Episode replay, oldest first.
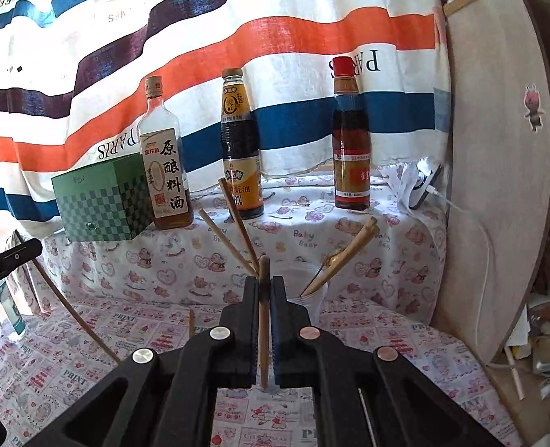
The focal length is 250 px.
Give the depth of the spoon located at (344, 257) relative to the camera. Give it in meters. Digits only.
0.234
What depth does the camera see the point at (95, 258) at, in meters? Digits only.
0.402
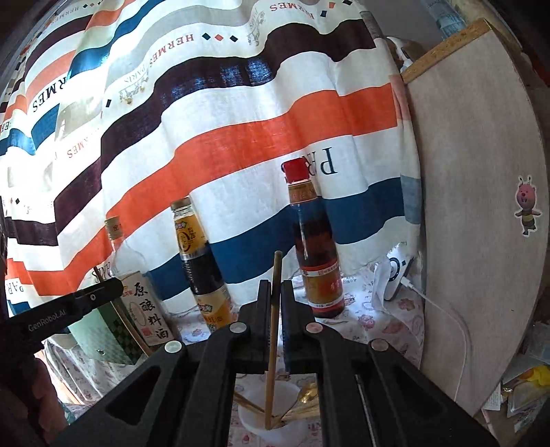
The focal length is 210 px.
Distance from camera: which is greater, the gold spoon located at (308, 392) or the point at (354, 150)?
point at (354, 150)
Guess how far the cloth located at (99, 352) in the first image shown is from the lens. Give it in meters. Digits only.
0.291
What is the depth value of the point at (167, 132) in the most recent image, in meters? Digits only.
0.254
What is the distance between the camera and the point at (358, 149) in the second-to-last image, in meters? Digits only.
0.370
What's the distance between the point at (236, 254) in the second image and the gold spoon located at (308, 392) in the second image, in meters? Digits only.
0.206
